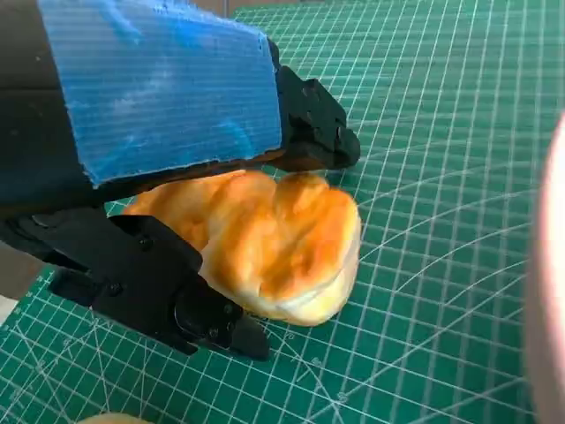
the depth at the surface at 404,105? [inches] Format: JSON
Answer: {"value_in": 7.7}
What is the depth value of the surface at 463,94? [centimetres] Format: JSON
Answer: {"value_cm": 19.1}
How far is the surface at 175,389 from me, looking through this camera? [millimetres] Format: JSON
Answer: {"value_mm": 143}
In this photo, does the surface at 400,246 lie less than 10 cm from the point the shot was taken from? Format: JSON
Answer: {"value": false}
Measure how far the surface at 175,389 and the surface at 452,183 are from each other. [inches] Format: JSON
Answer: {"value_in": 6.0}
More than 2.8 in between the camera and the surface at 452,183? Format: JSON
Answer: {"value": true}
